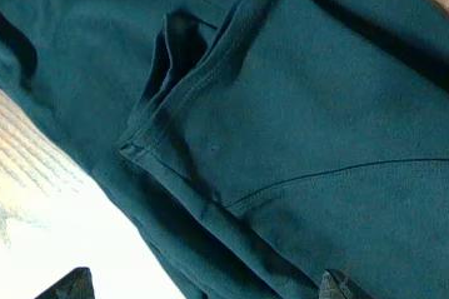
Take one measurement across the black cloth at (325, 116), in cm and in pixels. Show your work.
Real size ≈ 21.3 cm
Opposite edges: (177, 284), (427, 3)
Size in pixels = √((427 − 177)² + (284 − 3)²) = 376 px
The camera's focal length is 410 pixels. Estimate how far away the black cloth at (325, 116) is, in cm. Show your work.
Depth = focal length × real size / size in pixels = 410 × 21.3 / 376 = 23.2 cm
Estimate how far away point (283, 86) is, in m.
0.218
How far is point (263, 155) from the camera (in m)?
0.226
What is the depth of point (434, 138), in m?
0.194
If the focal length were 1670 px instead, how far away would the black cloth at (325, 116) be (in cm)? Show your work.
Depth = focal length × real size / size in pixels = 1670 × 21.3 / 376 = 94.6 cm
